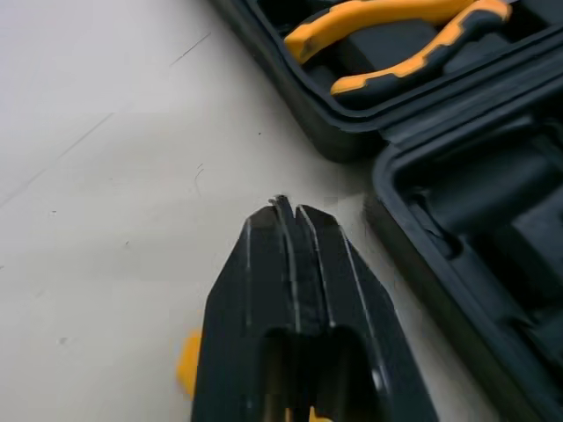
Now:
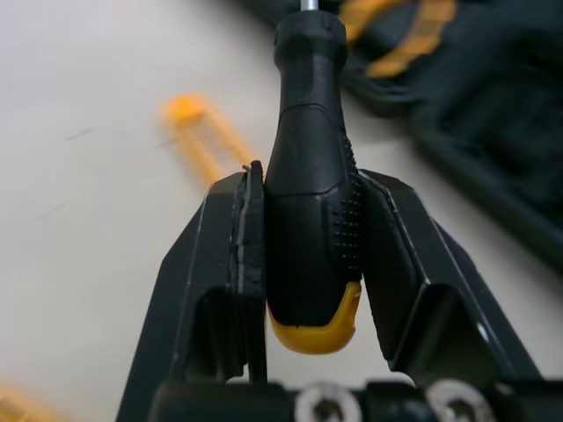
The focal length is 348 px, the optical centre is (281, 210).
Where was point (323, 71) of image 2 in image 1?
moved
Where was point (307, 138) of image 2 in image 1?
moved
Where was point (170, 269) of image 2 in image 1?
on the gripper
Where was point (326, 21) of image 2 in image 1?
moved
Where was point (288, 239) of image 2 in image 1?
moved
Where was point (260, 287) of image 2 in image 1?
on the gripper
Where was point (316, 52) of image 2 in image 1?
moved
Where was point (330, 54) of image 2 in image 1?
moved
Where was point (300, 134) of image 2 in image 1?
moved
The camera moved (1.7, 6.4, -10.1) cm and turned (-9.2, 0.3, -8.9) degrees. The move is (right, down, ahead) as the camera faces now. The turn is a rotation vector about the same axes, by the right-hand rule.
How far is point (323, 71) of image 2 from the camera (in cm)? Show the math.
Match in image 1: it moved, so can't triangulate
Depth by eye ≈ 9.8 cm
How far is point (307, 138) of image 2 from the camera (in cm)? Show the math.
Match in image 1: it moved, so can't triangulate
Depth by eye ≈ 8.9 cm
